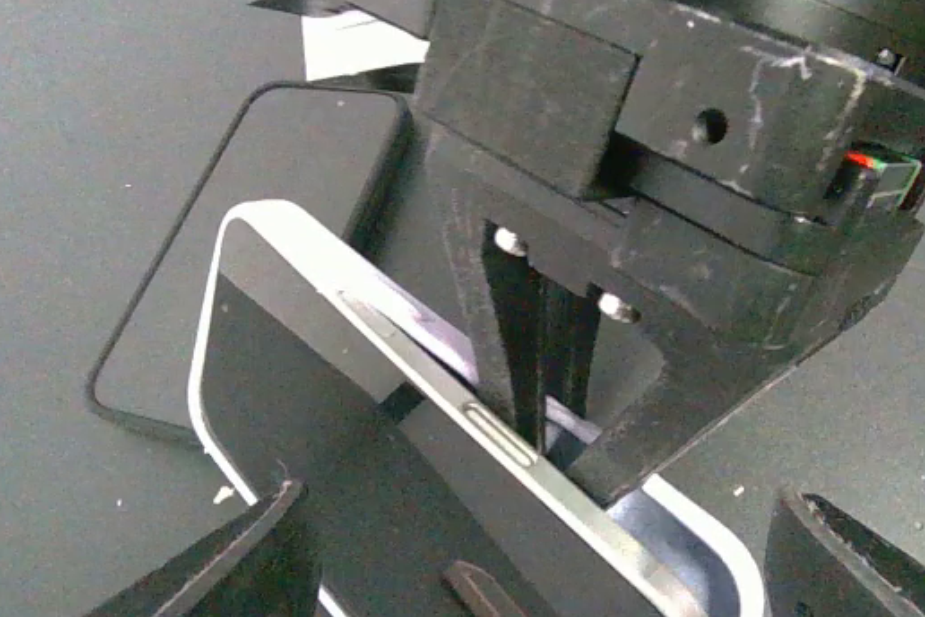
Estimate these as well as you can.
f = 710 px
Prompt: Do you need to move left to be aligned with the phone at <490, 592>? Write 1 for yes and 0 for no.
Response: 1

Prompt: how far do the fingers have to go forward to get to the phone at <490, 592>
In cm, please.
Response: 2.6 cm from the fingertips.

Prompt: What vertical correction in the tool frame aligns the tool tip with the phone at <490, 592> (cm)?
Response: Offset is 4.1 cm down.

